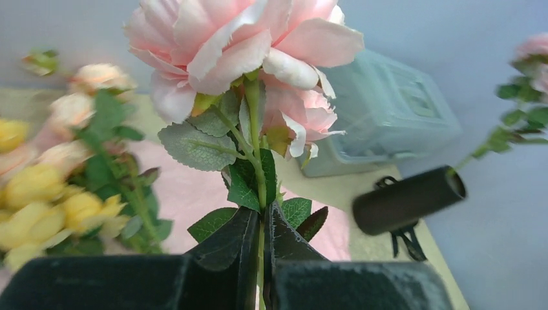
The dark vase at (389, 208) — real length? Round it. Answer: 22 cm
would the bloom at (73, 108) be more than 10 cm across Answer: no
Can the hand, opened 10 cm, get around the dark vase at (389, 208)? Answer: yes
